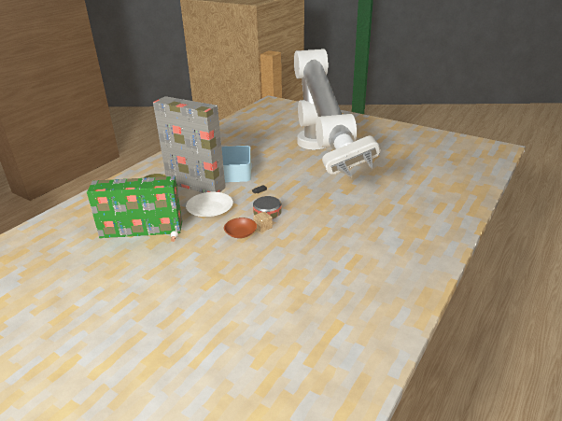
1. Depth to the bin at x=236, y=158, please. No need to be exact. Spell it out.
One hundred seventy centimetres
2. Distance of the surface at x=353, y=120 relative to the bin at x=236, y=158? No need to be exact. Spell it out.
Forty-seven centimetres
3. What depth would a depth sensor at the camera report for the bowl at x=240, y=227? No need to be exact. Spell it out.
One hundred thirty-five centimetres
4. What depth would a depth sensor at the camera report for the surface at x=261, y=200? No need to be exact. Spell it out.
One hundred forty-two centimetres
5. What's the camera-distance offset of the box at x=135, y=206 beyond the surface at x=175, y=418? No need to be exact. Spell it out.
Forty-three centimetres
6. So which is further, the can at x=268, y=206 or the surface at x=232, y=151?
The surface at x=232, y=151
